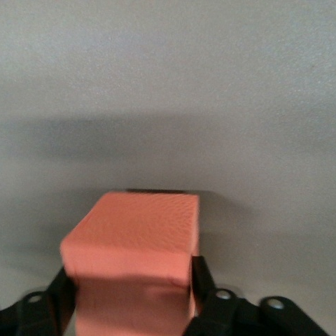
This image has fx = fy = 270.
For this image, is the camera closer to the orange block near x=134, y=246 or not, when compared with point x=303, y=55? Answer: yes
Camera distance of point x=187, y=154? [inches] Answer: Somewhere near 7.1 in.
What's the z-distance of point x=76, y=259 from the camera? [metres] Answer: Approximately 0.128 m.
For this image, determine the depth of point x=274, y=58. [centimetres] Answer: The depth is 15.7 cm.
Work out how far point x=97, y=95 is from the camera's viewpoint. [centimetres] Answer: Point x=97, y=95 sits about 18.1 cm away.
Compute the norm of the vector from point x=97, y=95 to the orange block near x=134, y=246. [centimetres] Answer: ~10.7 cm
